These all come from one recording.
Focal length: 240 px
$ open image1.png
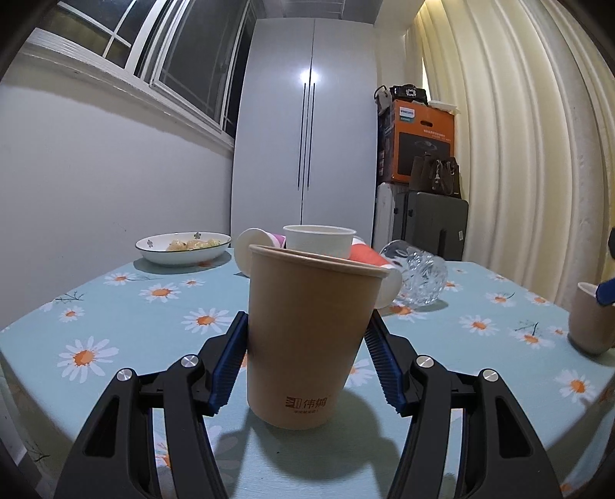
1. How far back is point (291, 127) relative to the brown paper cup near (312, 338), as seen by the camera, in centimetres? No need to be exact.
139 cm
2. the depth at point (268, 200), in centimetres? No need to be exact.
160 cm
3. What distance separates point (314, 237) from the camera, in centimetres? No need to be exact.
22 cm
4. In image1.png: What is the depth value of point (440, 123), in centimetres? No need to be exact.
117 cm
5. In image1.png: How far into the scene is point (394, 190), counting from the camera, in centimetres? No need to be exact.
138 cm
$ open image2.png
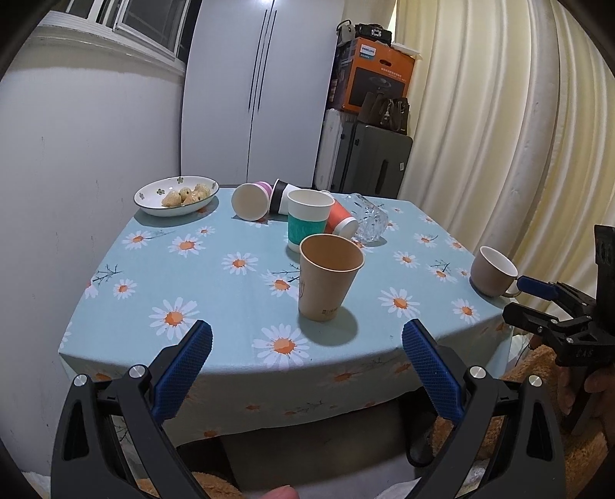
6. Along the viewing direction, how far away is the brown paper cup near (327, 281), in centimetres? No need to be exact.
24 cm
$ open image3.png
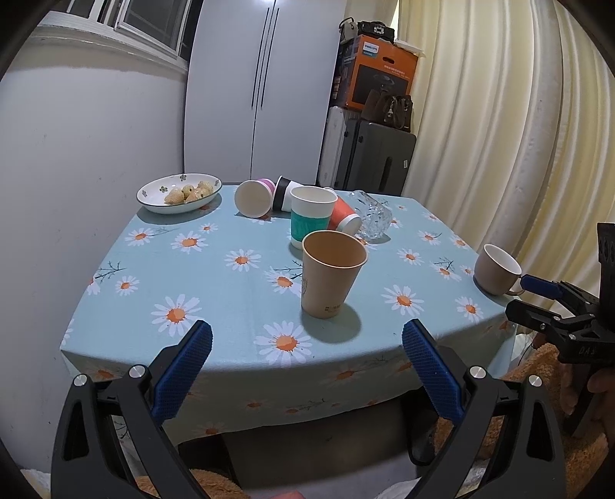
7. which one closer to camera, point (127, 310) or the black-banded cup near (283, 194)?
Point (127, 310)
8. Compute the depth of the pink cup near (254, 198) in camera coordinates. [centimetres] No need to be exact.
45 cm
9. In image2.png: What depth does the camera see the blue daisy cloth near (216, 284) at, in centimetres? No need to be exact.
31 cm
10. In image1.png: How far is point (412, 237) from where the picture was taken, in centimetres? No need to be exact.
114 cm
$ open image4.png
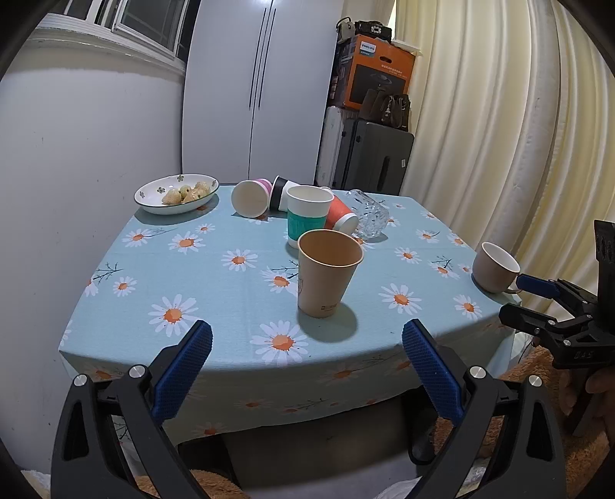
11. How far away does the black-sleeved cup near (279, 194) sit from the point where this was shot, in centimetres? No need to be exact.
46 cm
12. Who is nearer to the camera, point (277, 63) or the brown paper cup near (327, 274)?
The brown paper cup near (327, 274)
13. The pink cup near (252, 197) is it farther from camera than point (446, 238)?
No
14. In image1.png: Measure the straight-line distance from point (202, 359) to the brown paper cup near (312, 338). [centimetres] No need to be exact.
4 cm
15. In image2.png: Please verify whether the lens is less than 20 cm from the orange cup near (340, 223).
No
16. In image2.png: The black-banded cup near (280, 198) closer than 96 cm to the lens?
Yes
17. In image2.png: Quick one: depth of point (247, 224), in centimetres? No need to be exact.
45 cm
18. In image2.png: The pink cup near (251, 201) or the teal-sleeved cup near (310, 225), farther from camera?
The pink cup
